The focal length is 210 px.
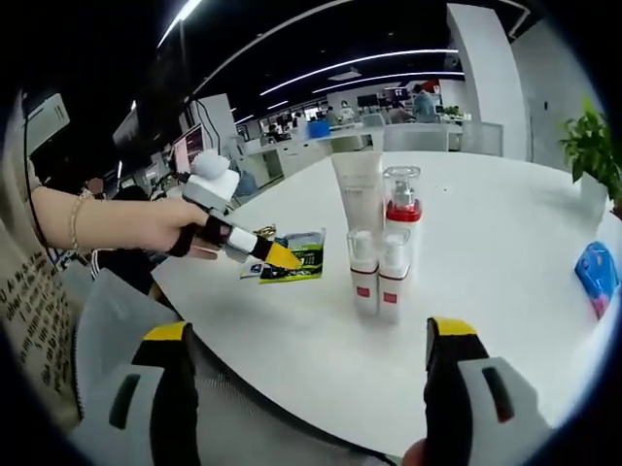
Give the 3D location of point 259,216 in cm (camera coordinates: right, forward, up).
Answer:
(-15.9, 63.6, 5.2)

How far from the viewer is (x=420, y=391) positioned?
13.3 cm

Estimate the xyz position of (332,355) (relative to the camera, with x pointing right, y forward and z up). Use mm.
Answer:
(27, 203, -142)

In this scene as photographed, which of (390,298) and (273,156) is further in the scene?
(273,156)

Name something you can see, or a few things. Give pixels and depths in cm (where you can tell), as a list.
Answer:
- blue packet (595, 275)
- dark sachet (312, 259): 37.0 cm
- white round table (486, 320)
- potted plant (593, 146)
- red collar (401, 206): 19.1 cm
- tall white tube (359, 188): 21.6 cm

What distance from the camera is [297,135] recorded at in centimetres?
289.7

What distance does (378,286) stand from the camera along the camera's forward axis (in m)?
0.204

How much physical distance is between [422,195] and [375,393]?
1.589 feet

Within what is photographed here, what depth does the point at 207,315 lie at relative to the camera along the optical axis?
0.995 ft

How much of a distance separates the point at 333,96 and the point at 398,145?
15.408 feet

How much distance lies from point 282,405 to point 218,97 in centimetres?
514.8

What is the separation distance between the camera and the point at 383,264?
0.182 meters

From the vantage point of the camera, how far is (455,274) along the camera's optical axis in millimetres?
244

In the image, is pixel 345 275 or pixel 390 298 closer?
pixel 390 298

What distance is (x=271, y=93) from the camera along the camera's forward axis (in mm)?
4580

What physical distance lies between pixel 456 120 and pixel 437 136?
3769 millimetres

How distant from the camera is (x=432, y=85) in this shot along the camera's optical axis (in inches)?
136.05

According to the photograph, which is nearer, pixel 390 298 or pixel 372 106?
pixel 390 298
